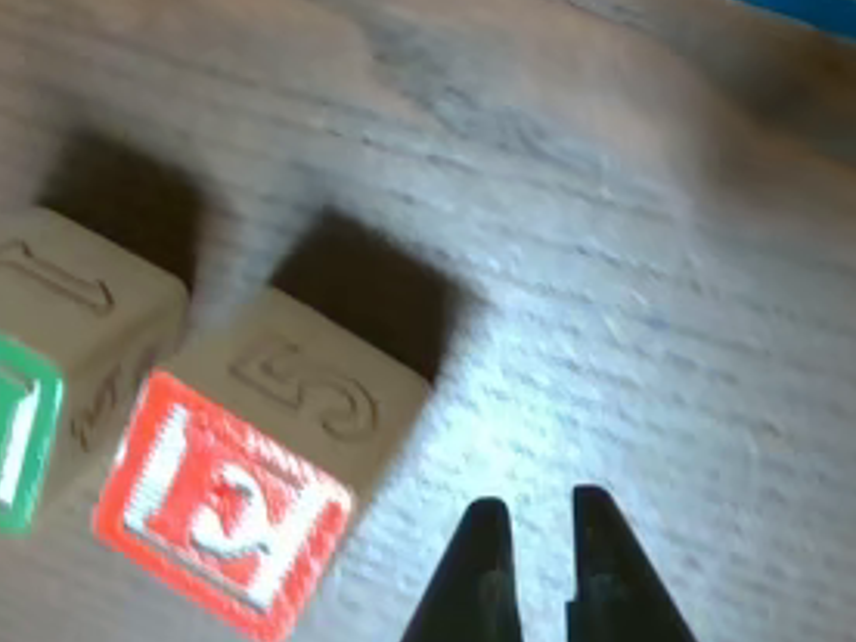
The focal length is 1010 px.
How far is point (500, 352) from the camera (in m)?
0.144
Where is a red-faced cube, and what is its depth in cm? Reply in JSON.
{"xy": [277, 414], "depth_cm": 12.6}
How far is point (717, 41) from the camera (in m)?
0.124
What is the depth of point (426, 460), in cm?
15.2
